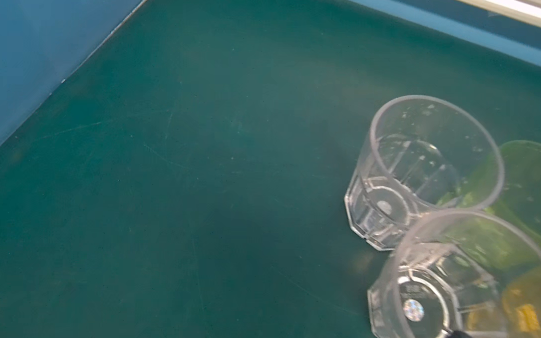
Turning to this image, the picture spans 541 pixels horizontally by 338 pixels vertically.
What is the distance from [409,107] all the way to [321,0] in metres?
0.25

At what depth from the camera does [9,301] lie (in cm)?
22.1

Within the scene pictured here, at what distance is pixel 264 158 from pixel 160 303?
13.2 centimetres

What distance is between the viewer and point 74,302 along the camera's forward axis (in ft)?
0.74

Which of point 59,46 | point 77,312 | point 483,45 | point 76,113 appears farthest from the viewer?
point 483,45

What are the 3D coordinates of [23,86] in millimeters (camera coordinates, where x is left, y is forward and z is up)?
(232, 313, 72)

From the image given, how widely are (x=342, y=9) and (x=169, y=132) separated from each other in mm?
266

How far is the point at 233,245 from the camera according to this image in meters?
0.26

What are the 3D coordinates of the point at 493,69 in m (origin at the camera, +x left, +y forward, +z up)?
(-0.263, 0.390, 0.109)

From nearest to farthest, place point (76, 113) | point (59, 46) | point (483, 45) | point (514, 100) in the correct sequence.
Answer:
point (76, 113) < point (59, 46) < point (514, 100) < point (483, 45)

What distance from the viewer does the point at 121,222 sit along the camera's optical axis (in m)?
0.25

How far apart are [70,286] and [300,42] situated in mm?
305

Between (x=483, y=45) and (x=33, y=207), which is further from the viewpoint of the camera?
(x=483, y=45)

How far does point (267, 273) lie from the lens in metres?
0.25

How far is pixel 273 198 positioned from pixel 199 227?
0.205ft

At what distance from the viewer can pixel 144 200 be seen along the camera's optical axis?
0.27 m

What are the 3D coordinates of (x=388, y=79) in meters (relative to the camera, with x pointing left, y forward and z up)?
(-0.128, 0.361, 0.090)

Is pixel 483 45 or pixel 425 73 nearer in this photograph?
pixel 425 73

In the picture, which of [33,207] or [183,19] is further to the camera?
[183,19]

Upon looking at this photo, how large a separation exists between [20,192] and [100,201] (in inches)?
2.36

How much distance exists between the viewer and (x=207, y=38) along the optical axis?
363mm

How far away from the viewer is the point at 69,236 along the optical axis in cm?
24.5

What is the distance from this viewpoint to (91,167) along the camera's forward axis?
27.3 centimetres
